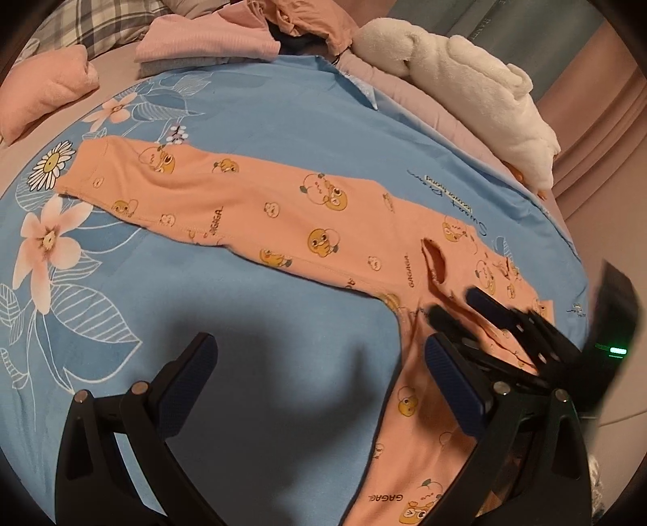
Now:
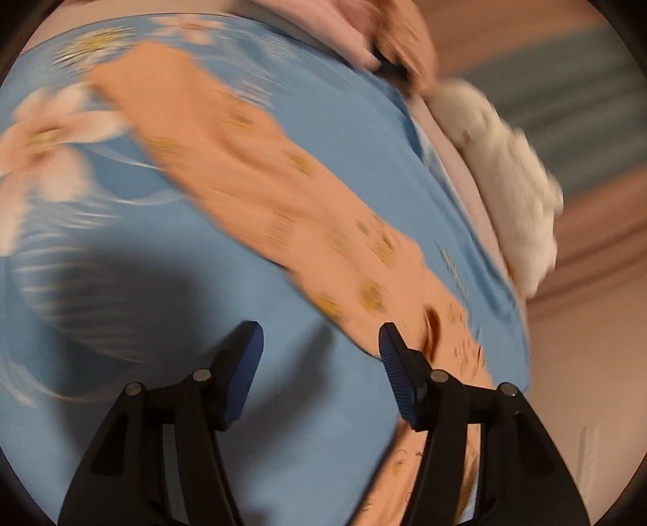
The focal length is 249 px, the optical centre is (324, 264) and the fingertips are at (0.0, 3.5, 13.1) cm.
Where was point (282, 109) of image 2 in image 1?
[207, 131]
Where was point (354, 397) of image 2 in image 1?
[329, 334]
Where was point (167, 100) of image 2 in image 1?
[112, 176]
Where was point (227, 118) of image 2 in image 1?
[159, 164]
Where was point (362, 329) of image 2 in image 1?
[321, 268]
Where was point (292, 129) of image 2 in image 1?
[220, 143]
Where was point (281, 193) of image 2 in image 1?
[209, 195]
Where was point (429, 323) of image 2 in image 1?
[428, 253]
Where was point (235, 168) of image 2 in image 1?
[170, 196]
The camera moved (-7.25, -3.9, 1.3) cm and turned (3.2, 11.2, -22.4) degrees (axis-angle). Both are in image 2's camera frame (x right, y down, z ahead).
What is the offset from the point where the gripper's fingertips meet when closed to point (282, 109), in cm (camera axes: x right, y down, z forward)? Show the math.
Match in image 1: (207, 131)
Lens distortion: too large to triangulate
Estimated depth: about 19.5 cm
Right of the camera: about -3.9 cm
Down from the camera: about -14.4 cm
Offset = (right, down, depth) - fingertips = (-3.9, -14.4, 19.5) - (0.0, 3.5, 13.1) = (-3.9, -17.9, 6.4) cm
Would closing now pinch that exact spot? no
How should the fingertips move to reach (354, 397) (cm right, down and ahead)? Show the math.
Match in image 1: (329, 334)
Lens distortion: large, but it has little effect on this depth
Without the rotation = (329, 334) rotated by (-3.2, -11.2, 22.4) degrees = (249, 338)
Shift in x = 249 - 354 = -105 px
Pixels from centre = 249 - 324 = -75 px
Depth = (focal length * move right - pixels from centre * move ahead) / shift = (249 * (-7.25) - (-75) * 1.3) / (-105) = (-1805.25 - (-97.5)) / (-105) = -1707.75 / (-105) = 16.3 cm
Right of the camera: about 2.2 cm
Down from the camera: about 9.7 cm
Offset = (right, down, depth) - fingertips = (2.2, 9.7, 16.3) - (0.0, 3.5, 13.1) = (2.2, 6.2, 3.2) cm
Would closing now pinch that exact spot? no
